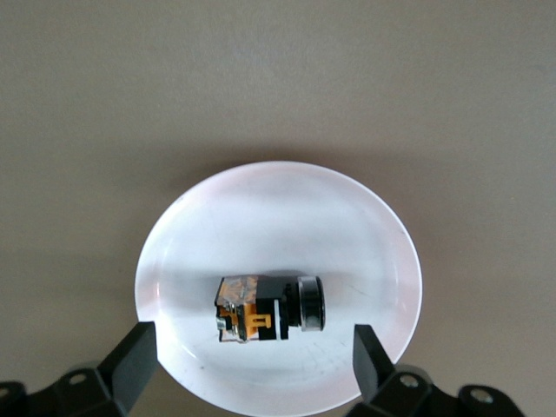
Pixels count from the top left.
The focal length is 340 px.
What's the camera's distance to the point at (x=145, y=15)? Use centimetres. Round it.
Roughly 19 cm.
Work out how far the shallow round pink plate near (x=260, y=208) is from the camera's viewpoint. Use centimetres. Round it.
Roughly 22 cm.
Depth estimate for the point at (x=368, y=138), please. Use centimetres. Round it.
Roughly 21 cm.
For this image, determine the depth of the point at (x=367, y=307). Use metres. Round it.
Roughly 0.24 m.
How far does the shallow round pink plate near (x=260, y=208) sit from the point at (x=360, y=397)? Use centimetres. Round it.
Roughly 17 cm.
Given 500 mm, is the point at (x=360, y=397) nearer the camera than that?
Yes.
